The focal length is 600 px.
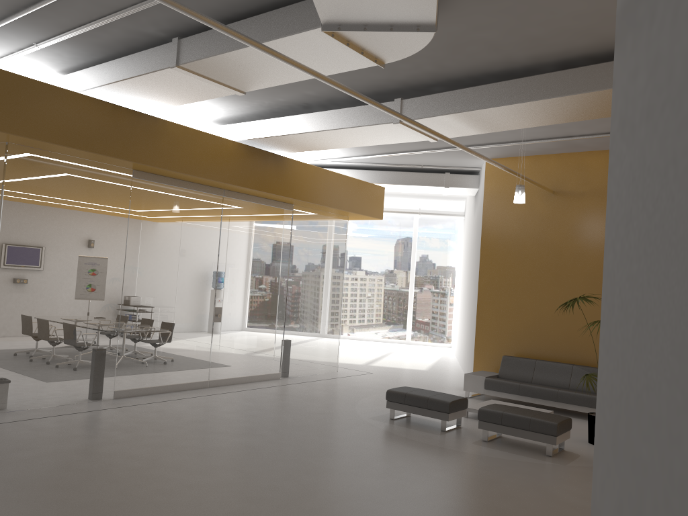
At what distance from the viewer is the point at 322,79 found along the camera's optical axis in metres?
5.62

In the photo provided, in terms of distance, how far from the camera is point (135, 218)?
8.63m

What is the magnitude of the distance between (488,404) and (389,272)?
35.6 ft

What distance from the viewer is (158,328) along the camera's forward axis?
900cm

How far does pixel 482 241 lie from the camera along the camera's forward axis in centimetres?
1165

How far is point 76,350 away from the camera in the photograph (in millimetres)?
7973

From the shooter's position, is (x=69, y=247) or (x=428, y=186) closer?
(x=69, y=247)

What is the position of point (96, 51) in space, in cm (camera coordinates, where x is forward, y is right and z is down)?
(735, -305, -255)

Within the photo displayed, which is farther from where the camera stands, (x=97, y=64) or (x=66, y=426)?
(x=97, y=64)

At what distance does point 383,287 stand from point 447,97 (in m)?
12.9

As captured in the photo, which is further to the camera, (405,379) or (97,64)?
(405,379)

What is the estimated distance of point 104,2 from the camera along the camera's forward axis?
5970 millimetres

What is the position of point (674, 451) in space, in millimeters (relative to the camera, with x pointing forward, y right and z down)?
(2488, 1382, 809)

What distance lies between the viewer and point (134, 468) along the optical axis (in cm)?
556

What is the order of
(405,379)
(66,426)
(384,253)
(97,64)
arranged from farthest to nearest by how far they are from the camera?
1. (384,253)
2. (405,379)
3. (97,64)
4. (66,426)

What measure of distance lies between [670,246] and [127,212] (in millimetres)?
7436

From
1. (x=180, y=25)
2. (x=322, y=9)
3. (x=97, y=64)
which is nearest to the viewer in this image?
(x=322, y=9)

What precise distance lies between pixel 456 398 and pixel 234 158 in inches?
195

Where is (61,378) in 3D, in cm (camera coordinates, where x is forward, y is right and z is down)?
(783, -371, 158)

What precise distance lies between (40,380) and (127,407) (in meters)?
1.13

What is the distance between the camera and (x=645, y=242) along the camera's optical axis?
2.97m

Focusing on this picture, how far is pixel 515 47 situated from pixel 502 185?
5.34 metres

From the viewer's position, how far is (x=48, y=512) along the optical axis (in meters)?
4.45
